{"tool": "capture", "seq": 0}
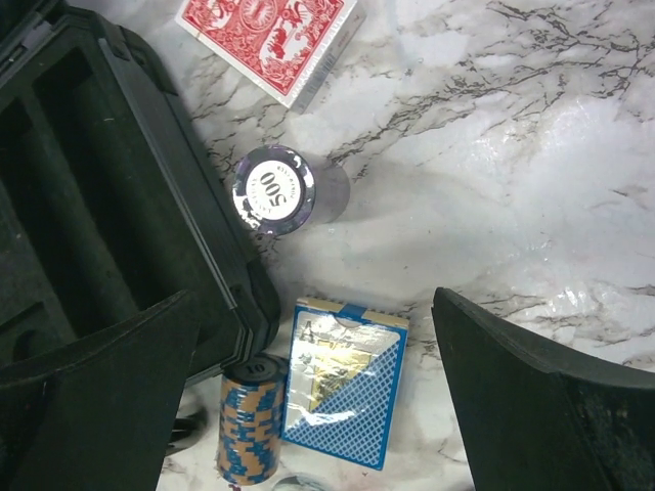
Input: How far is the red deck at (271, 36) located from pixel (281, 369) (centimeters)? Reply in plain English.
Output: Estimated: 19.3 cm.
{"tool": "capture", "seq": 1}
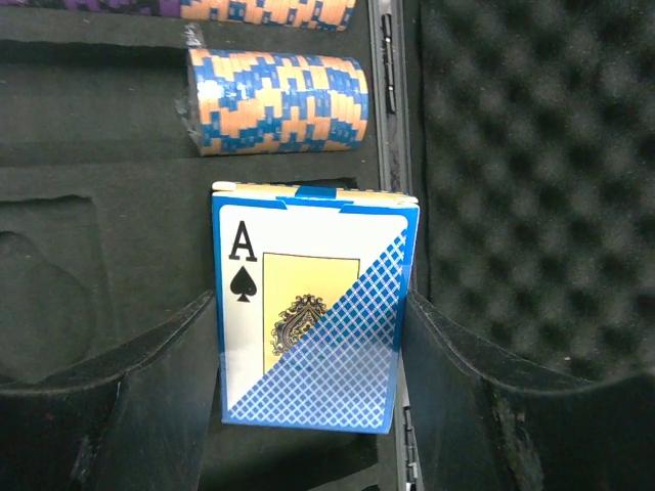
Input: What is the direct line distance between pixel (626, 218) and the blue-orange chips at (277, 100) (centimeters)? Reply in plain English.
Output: Roughly 15.3 cm.
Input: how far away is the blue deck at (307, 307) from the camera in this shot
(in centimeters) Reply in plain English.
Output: I'd say 13.4 cm.
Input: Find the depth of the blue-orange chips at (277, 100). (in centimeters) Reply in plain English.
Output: It's about 14.8 cm away.
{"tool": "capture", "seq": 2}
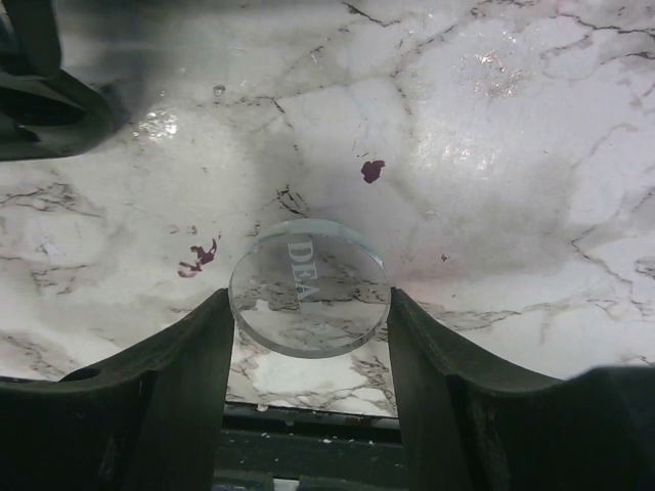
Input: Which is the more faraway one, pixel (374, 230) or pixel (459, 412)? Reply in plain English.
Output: Pixel (374, 230), by depth.
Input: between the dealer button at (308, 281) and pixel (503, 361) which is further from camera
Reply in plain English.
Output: Looks like the dealer button at (308, 281).
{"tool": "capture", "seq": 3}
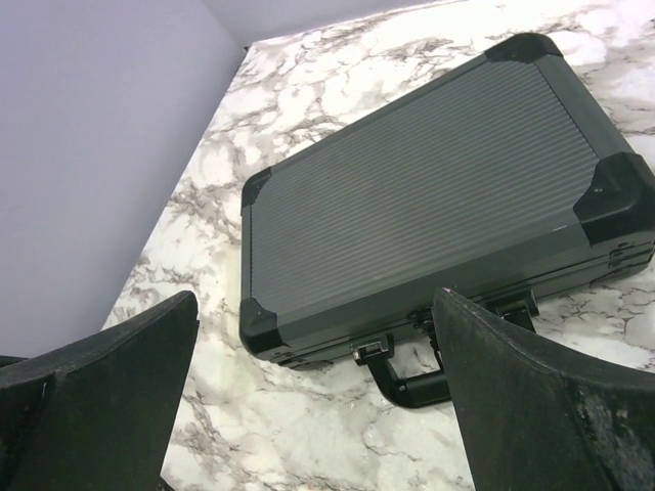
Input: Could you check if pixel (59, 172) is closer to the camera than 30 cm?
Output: no
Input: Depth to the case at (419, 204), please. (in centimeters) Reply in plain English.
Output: The case at (419, 204) sits about 31.6 cm away.
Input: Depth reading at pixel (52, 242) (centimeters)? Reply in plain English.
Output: Roughly 61.8 cm.
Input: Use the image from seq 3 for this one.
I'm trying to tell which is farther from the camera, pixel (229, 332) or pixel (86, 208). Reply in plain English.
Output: Pixel (86, 208) is the farther one.
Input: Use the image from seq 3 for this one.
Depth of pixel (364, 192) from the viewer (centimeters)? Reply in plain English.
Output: Pixel (364, 192) sits about 35.3 cm away.
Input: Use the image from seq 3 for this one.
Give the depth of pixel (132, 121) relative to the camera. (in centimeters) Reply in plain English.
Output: The camera is 68.5 cm from pixel (132, 121).
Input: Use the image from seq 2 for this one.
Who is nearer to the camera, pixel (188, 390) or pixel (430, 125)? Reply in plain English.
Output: The nearer one is pixel (188, 390).
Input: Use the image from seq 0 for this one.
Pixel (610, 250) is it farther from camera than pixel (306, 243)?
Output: no
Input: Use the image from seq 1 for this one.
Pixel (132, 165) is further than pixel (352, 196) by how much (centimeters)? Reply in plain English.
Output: 2.2 cm farther.
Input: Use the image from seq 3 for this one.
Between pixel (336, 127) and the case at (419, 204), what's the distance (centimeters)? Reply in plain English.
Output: I get 28.7 cm.
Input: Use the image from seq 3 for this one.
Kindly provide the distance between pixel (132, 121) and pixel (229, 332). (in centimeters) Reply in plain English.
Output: Approximately 42.7 cm.
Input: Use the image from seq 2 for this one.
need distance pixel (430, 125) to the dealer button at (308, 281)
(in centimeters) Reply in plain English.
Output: The distance is about 7.1 cm.
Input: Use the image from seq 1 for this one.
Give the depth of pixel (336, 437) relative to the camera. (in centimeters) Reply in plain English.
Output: Its depth is about 21.1 cm.
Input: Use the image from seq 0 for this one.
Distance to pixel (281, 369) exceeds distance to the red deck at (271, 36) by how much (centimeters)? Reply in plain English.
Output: It's 3.6 cm deeper.
